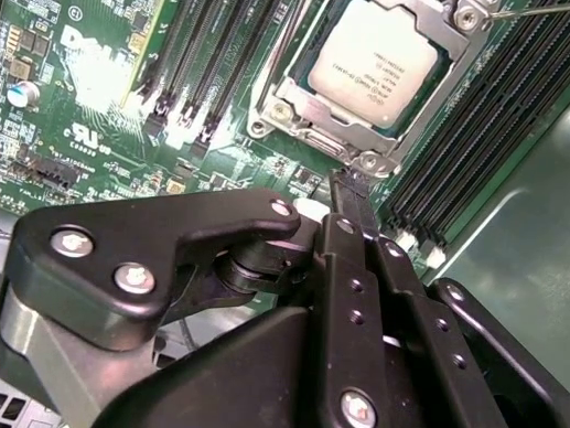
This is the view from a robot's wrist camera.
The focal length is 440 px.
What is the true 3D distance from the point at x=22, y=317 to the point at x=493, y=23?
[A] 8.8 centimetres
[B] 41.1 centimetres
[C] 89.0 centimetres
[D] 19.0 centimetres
[D]
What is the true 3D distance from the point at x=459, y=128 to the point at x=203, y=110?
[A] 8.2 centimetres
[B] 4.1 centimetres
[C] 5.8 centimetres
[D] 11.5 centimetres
[D]
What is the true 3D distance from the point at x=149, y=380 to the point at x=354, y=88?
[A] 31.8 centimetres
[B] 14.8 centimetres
[B]
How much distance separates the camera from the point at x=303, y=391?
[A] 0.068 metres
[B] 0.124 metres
[A]
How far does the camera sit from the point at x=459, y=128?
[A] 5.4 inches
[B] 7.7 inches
[B]
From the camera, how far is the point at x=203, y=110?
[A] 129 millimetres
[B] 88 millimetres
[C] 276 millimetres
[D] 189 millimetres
[D]
